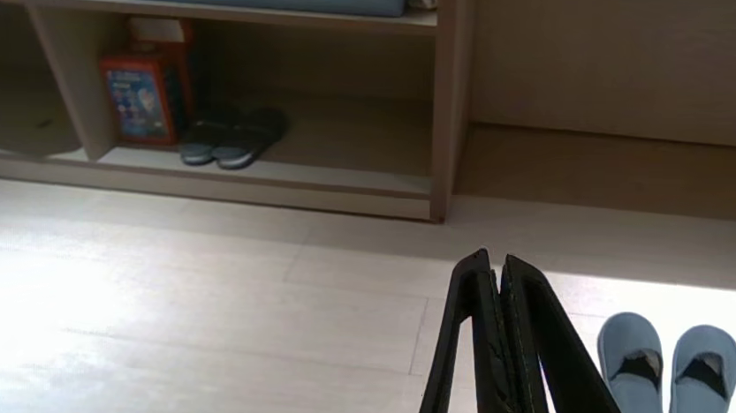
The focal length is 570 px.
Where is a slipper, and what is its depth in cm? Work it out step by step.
Location: (708, 355)
Opposite edges: (673, 376), (734, 388)
Span in pixels = √((734 - 673)² + (388 - 376)²) = 62 px
Physical span ≈ 9.8 cm
Depth = focal length × physical span / span in pixels = 570 × 9.8 / 62 = 90.1 cm
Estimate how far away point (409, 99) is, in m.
1.620
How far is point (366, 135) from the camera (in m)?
1.452
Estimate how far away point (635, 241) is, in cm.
128.4
